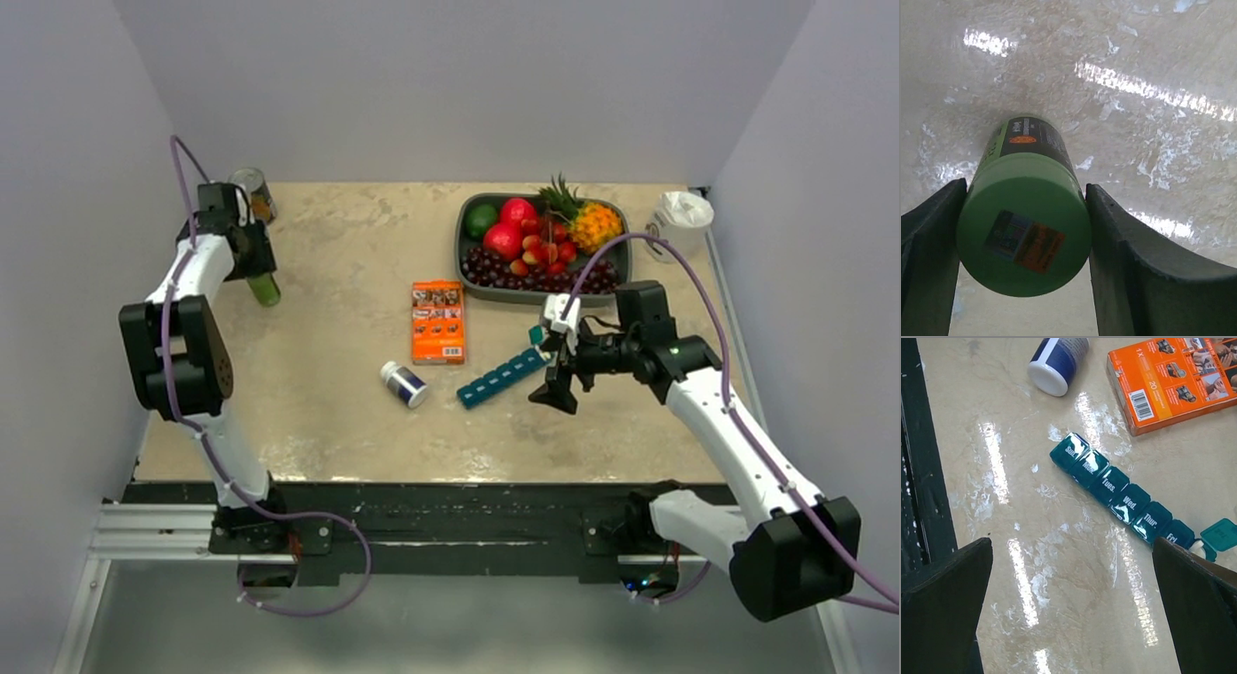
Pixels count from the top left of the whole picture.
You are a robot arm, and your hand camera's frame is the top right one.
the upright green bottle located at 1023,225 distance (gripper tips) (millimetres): 28
